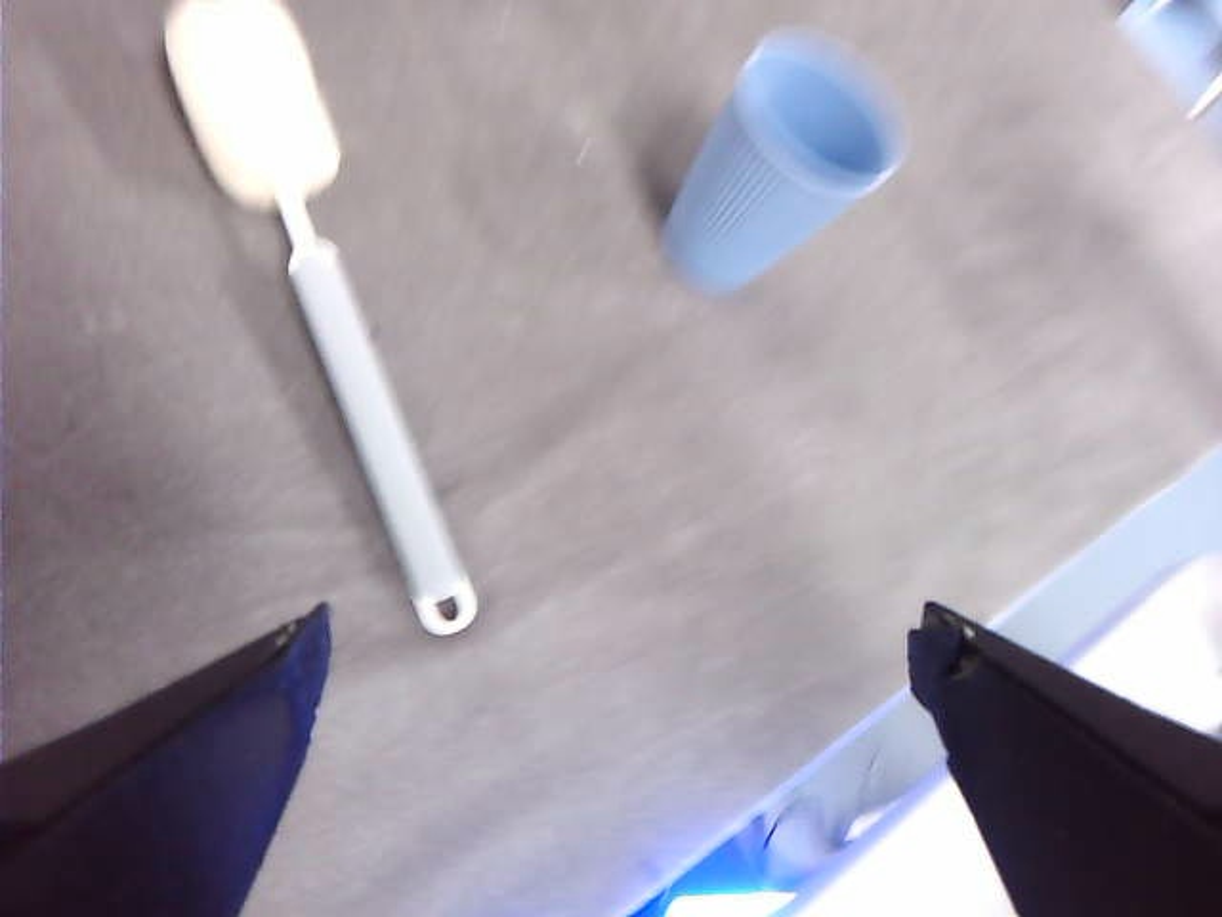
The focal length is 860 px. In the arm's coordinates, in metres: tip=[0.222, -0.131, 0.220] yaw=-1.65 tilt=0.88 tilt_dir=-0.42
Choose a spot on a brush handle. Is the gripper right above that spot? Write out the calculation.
Brush handle: pixel (440, 583)
Spot straight below the gripper: (405, 779)
Error right in the image ≈ 0.005 m
Error up in the image ≈ 0.070 m
Image right, in the arm's axes = (cos(yaw), sin(yaw)) = (cos(-1.65), sin(-1.65)) = (-0.079, -0.997)
Image up, in the arm's axes = (-sin(yaw), cos(yaw)) = (0.997, -0.079)
Move = error right * image right + error up * image up = 0.005 * (-0.079, -0.997) + 0.070 * (0.997, -0.079) = (0.069, -0.011) m
Target = tip + move = (0.222, -0.131) + (0.069, -0.011) = (0.291, -0.142) m
Distance to move = sqrt(0.069^2 + (-0.011)^2) = 0.070 m
Lined up (within 0.02 m)? 0.070 >= 0.02, so no
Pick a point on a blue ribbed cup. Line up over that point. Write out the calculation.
Blue ribbed cup: pixel (804, 138)
Spot straight below the gripper: (405, 779)
Error right in the image ≈ 0.151 m
Error up in the image ≈ 0.297 m
Image right, in the arm's axes = (cos(yaw), sin(yaw)) = (cos(-1.65), sin(-1.65)) = (-0.079, -0.997)
Image up, in the arm's axes = (-sin(yaw), cos(yaw)) = (0.997, -0.079)
Move = error right * image right + error up * image up = 0.151 * (-0.079, -0.997) + 0.297 * (0.997, -0.079) = (0.284, -0.174) m
Target = tip + move = (0.222, -0.131) + (0.284, -0.174) = (0.506, -0.305) m
Distance to move = sqrt(0.284^2 + (-0.174)^2) = 0.333 m
Already lined up (within 0.02 m)? 0.333 >= 0.02, so no
